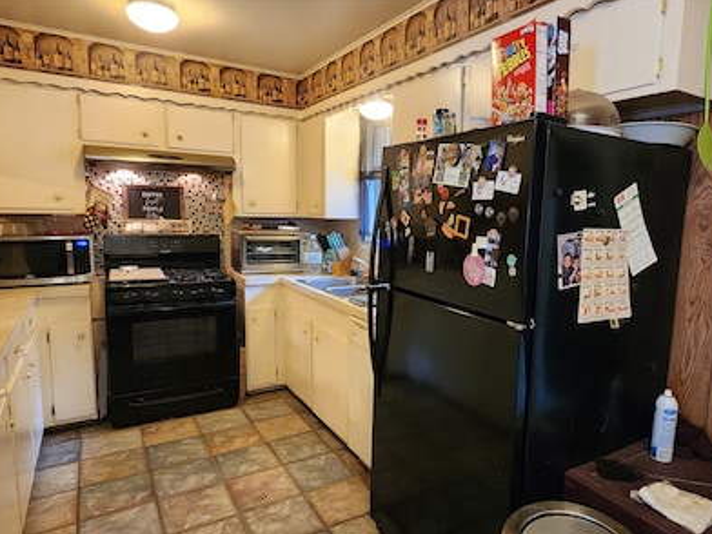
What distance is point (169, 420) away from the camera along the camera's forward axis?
11.1 feet

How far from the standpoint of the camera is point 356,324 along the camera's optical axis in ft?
8.17

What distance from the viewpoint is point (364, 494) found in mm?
2460

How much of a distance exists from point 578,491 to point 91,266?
307 centimetres

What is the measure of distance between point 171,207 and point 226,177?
46 cm

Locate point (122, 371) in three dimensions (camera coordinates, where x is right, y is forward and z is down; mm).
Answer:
(-1406, 3258, 642)

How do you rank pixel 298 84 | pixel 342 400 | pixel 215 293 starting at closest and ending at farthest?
1. pixel 342 400
2. pixel 215 293
3. pixel 298 84

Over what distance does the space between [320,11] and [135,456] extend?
8.69 ft

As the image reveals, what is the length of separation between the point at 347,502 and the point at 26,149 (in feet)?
9.32

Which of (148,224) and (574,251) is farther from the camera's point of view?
(148,224)

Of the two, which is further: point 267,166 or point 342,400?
point 267,166

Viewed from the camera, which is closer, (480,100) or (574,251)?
(574,251)

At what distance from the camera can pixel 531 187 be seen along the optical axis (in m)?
1.22

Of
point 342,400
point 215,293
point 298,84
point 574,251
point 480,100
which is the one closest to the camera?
point 574,251

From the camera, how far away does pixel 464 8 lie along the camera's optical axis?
222 cm

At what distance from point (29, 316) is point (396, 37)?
244 cm

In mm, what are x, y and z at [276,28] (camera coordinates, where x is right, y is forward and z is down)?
(-446, 3010, -1411)

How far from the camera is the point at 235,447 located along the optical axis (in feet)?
9.78

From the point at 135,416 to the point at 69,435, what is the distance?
0.37 m

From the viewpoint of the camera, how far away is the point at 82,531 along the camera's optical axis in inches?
90.2

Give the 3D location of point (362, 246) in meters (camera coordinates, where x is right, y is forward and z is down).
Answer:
(0.07, 3.75, -0.16)

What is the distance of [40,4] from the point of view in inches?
114

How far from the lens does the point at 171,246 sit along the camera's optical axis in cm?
373
